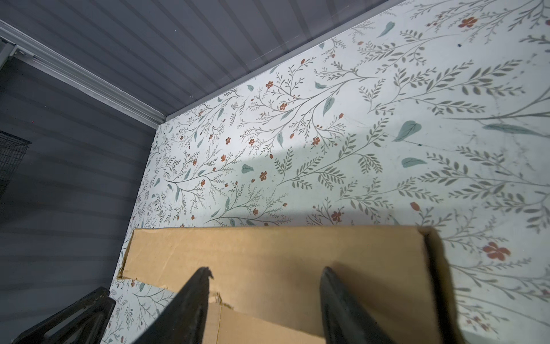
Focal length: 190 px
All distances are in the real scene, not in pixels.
- the spot at (138, 286) to the spot at (269, 118) straight line: 19.1 inches
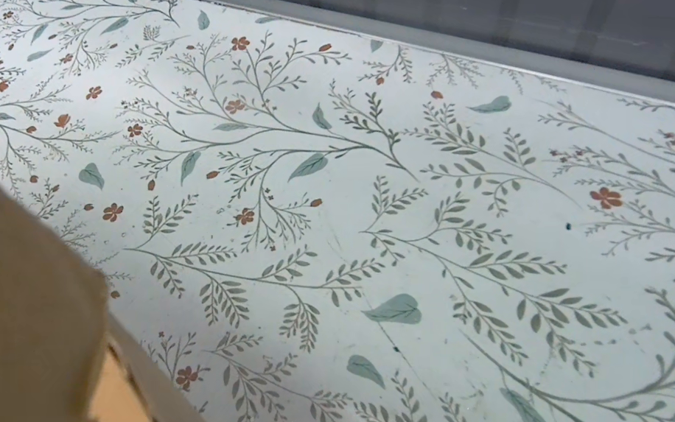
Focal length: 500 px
- the spot at (466, 162) to the spot at (225, 46) straight line: 9.2 inches
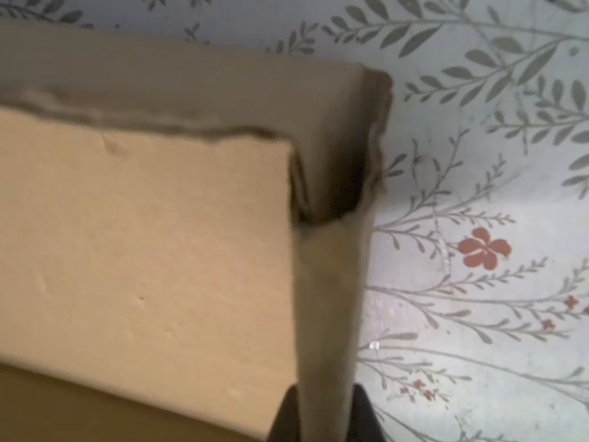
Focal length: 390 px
- the spot at (228, 345) to the spot at (393, 100) straight line: 4.1 inches
